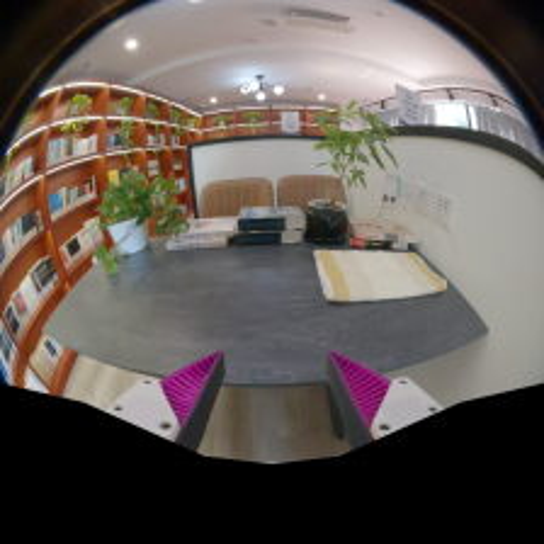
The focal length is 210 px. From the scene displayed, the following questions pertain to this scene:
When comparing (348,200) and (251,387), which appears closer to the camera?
(251,387)

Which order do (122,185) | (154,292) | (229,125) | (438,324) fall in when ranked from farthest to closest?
(229,125) → (122,185) → (154,292) → (438,324)

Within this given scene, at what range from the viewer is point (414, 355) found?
0.927ft

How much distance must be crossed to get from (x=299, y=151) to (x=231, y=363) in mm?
1612

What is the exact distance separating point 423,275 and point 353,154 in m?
0.406

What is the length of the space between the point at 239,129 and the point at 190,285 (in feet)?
15.782

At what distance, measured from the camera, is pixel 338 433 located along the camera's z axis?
2.326 feet

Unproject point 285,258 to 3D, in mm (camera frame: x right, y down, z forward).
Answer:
(35, -35, 582)

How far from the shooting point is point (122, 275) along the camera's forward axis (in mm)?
537

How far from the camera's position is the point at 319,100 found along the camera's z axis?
351.0cm

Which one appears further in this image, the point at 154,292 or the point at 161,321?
the point at 154,292

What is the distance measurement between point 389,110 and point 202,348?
4.261m

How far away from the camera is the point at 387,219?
2.099ft

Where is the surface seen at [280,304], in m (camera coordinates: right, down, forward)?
(0.016, 0.066, 0.420)

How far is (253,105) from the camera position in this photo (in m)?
3.647

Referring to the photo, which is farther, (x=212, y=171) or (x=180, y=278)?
(x=212, y=171)

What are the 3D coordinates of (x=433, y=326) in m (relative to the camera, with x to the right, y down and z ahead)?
(0.329, 0.113, 0.328)

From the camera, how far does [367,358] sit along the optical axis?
296 millimetres

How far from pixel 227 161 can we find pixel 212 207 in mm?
647

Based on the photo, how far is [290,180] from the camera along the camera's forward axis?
43.85 inches

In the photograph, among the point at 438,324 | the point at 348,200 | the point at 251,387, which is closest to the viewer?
the point at 251,387

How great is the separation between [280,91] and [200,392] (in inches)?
130.79

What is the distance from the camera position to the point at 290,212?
0.661m
